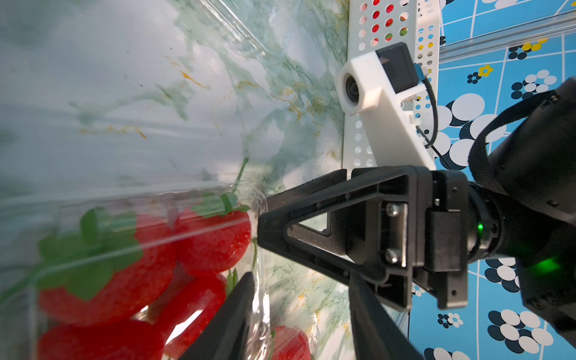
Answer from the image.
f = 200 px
I need to move sideways to line up with the white perforated basket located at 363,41, and the move is 8.0 centimetres to the right.
My fingers reach the red strawberry located at 189,313 once I move 5.4 centimetres to the left, 1.6 centimetres down and 0.4 centimetres back.
The white perforated basket lies ahead of the gripper tips, along the gripper axis, by 22.3 centimetres.
In the wrist view, the vertical jog that puts the tool tip in line with the white perforated basket is 10.7 centimetres up.
